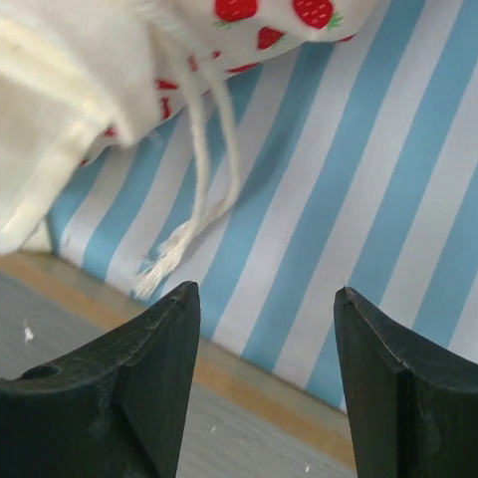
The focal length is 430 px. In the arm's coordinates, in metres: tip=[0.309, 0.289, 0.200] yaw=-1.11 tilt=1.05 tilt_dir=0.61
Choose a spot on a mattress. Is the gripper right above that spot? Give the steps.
Mattress: pixel (471, 143)
Spot straight below the gripper: (310, 301)
Gap right in the picture ≈ 0.089 m
Gap up in the picture ≈ 0.082 m
Picture right, in the arm's axes = (cos(yaw), sin(yaw)) = (cos(-1.11), sin(-1.11)) = (0.445, -0.896)
Picture up, in the arm's axes = (-sin(yaw), cos(yaw)) = (0.896, 0.445)
Move = gap right × picture right + gap up × picture up = 0.089 × (0.445, -0.896) + 0.082 × (0.896, 0.445) = (0.113, -0.043) m
Target = tip + move = (0.309, 0.289) + (0.113, -0.043) = (0.422, 0.246) m
Length of the move = √(0.113² + (-0.043)²) = 0.121 m
Lined up (within 0.02 m)? 0.121 ≥ 0.02, so no
